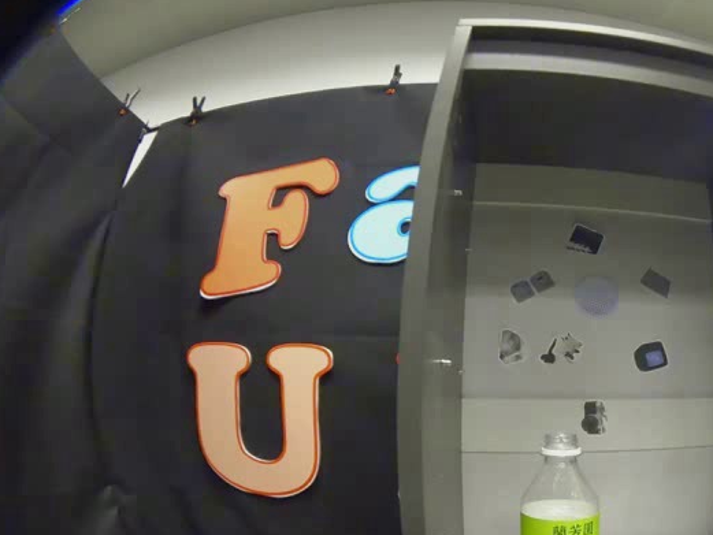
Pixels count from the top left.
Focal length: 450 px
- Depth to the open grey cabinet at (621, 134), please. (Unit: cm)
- About 44.0 centimetres
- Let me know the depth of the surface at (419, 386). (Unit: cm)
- About 24.9 centimetres
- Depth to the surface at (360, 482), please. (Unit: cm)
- About 66.7 centimetres
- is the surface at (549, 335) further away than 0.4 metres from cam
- Yes
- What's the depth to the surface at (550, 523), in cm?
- About 23.0 centimetres
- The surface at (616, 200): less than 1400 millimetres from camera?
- Yes
